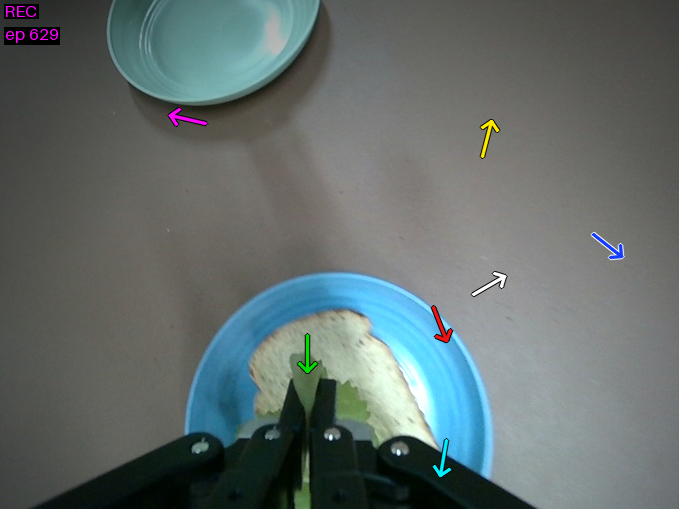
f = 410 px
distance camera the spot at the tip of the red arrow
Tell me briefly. Around 271 mm.
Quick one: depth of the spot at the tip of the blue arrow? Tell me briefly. About 291 mm from the camera.
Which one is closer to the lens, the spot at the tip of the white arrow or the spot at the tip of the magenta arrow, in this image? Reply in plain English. The spot at the tip of the white arrow, I think.
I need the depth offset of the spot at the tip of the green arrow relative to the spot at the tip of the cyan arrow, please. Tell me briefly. 56 mm farther.
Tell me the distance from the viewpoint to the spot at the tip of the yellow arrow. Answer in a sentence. The camera is 329 mm from the spot at the tip of the yellow arrow.
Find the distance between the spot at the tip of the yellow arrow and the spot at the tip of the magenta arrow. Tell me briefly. Somewhere around 279 mm.
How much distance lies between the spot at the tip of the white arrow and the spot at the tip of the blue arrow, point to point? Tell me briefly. approx 83 mm
